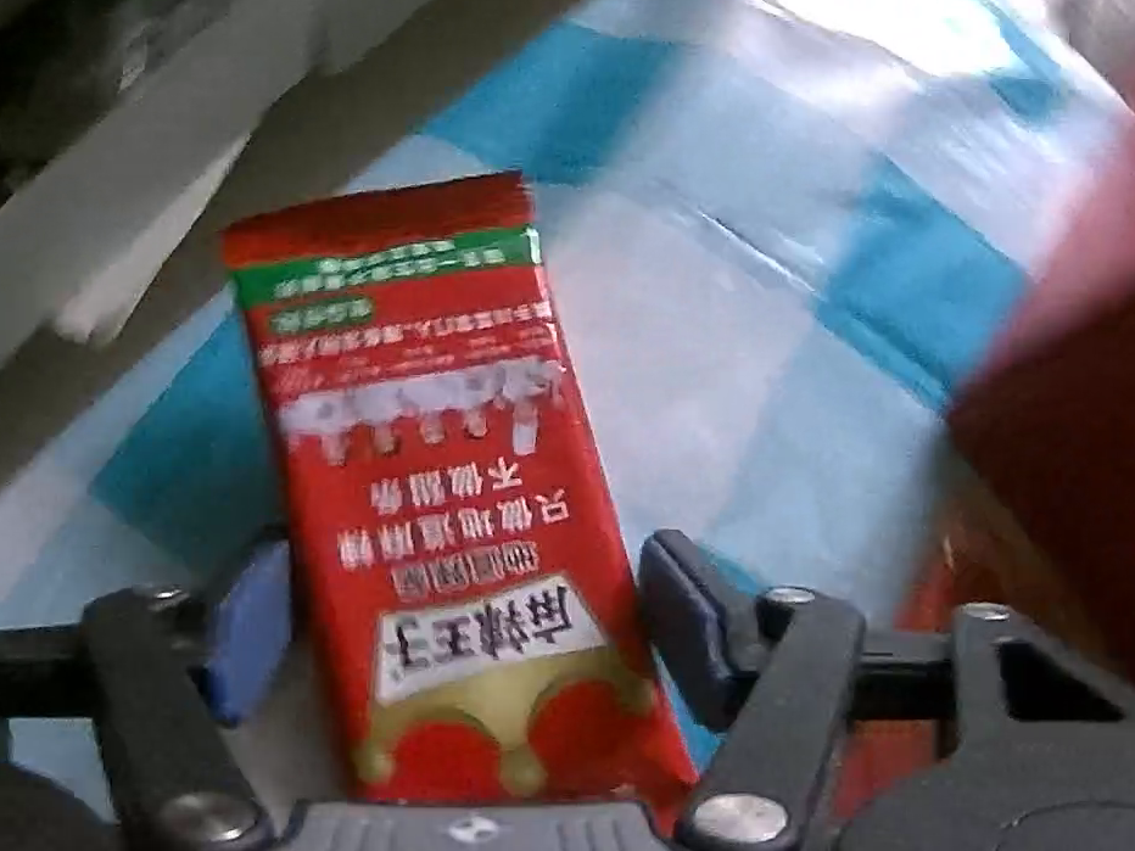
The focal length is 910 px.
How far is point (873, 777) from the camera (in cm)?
14.5
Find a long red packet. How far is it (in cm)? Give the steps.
Pixel: (453, 533)
Edge pixels: (298, 562), (602, 475)
Size in pixels = √((602 − 298)² + (562 − 475)²) = 316 px
True size ≈ 4.9 cm
Depth = focal length × true size / size in pixels = 910 × 4.9 / 316 = 14.1 cm
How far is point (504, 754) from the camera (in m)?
0.13
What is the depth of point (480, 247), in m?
0.15
